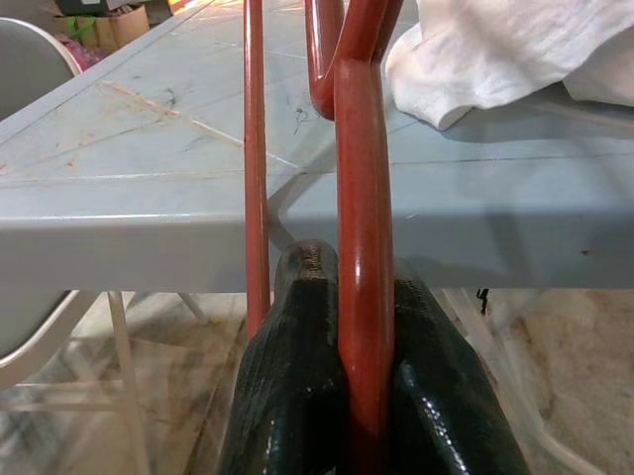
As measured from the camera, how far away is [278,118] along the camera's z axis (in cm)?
20.2

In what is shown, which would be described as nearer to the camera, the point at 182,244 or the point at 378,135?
the point at 378,135

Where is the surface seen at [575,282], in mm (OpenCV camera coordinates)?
(90, 16, 142)

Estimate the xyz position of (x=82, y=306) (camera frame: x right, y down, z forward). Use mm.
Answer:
(-377, 107, 625)

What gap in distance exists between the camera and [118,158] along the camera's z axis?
17.6 centimetres

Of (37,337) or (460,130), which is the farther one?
(37,337)

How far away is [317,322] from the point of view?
0.207 ft

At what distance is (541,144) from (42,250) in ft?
0.641

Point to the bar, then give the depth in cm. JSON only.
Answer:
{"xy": [364, 247], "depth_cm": 6.2}

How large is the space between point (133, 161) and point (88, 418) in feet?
3.131

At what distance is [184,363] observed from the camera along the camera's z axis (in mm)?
976

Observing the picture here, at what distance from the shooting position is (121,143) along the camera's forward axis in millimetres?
188

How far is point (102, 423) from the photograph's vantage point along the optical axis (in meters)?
0.883

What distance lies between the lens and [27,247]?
6.16 inches

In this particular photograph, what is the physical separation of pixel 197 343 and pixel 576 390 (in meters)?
0.870

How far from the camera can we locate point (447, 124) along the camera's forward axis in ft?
0.536

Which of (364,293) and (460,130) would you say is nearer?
(364,293)

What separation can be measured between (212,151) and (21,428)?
106.3 cm
